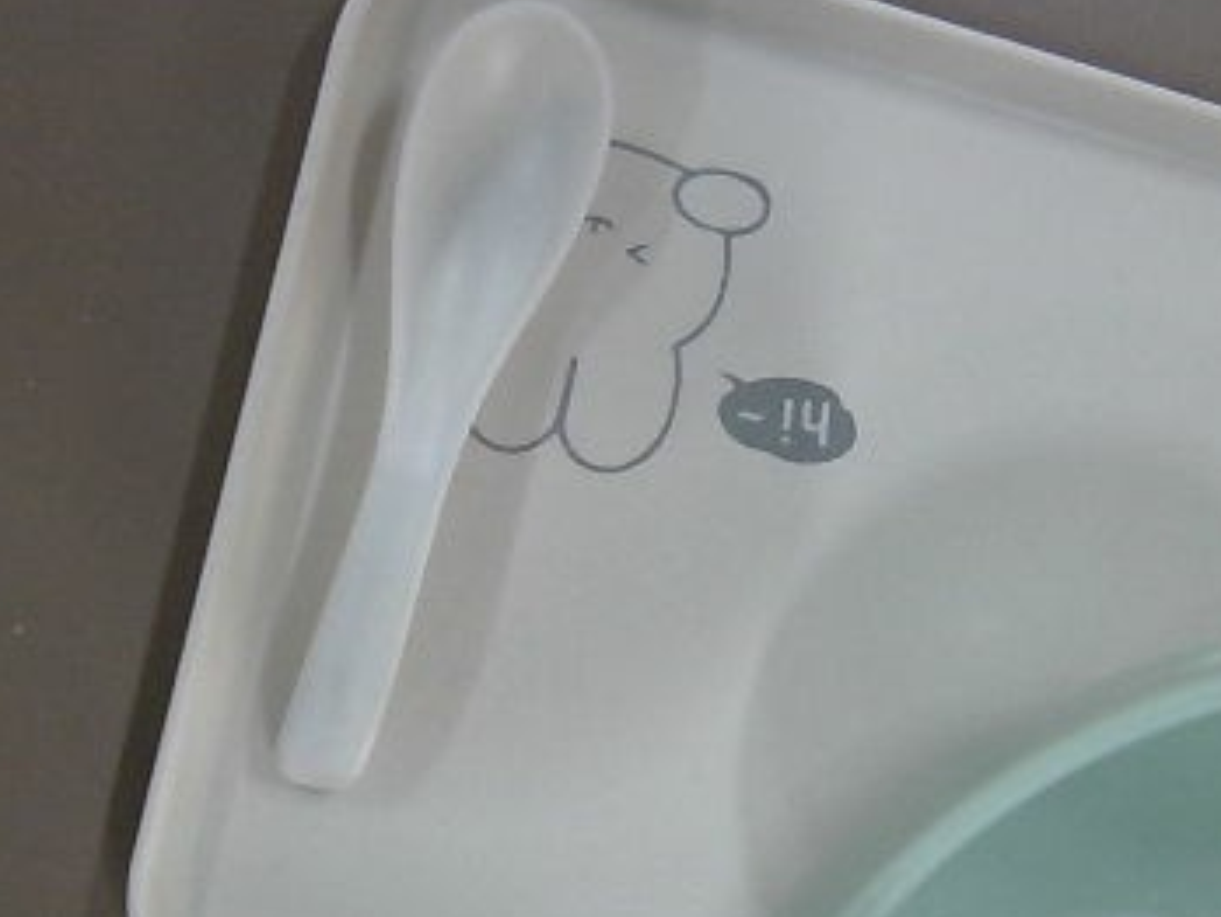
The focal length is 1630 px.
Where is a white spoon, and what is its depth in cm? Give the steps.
Location: (509, 131)
Edge pixels: (293, 777), (550, 4)
Size in pixels = sqrt((550 - 293)**2 + (777 - 4)**2) = 815 px
Physical size ~ 14.7 cm
Depth = focal length * physical size / size in pixels = 1630 * 14.7 / 815 = 29.4 cm
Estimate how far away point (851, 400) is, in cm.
32.2
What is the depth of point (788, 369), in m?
0.32
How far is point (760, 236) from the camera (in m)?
0.32
